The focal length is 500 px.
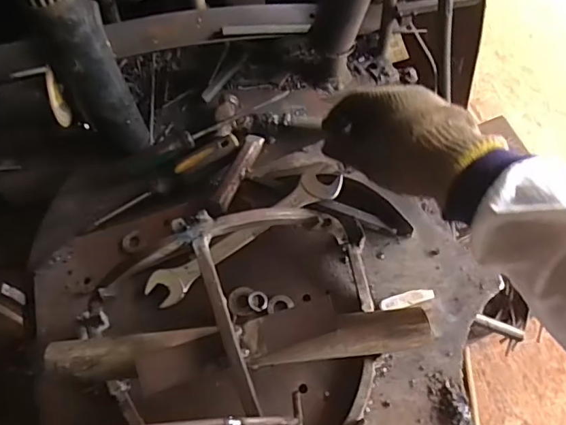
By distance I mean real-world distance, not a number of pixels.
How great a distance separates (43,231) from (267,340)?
31.1cm

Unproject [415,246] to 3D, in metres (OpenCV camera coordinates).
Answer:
(0.125, 0.033, 0.480)

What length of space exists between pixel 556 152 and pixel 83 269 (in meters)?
1.419

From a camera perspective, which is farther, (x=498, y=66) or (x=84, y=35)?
(x=498, y=66)

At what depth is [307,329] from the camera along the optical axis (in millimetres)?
357

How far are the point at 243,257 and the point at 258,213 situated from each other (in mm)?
107

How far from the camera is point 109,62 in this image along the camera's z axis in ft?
1.460

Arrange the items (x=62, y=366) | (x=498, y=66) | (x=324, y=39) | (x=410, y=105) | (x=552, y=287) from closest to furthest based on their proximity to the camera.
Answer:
(x=552, y=287), (x=62, y=366), (x=410, y=105), (x=324, y=39), (x=498, y=66)

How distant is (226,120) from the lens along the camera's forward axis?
0.547m

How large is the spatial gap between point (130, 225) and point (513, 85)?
1.373 m

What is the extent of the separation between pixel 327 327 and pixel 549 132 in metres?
1.380

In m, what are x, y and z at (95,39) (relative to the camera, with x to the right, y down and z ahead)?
(-0.160, -0.148, 0.414)

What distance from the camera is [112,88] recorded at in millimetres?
463

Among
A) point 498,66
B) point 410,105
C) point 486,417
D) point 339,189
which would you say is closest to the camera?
point 410,105

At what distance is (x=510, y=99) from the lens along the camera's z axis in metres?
1.508

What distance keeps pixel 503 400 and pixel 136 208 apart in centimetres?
103.3

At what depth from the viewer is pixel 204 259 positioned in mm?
360

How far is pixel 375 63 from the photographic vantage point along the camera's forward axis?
0.620 meters

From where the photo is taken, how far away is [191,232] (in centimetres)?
36.3

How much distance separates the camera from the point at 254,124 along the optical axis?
553 mm

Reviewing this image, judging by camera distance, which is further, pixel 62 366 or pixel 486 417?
pixel 486 417

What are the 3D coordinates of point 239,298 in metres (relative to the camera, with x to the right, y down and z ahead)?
(-0.041, 0.080, 0.460)

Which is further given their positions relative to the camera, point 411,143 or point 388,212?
point 388,212
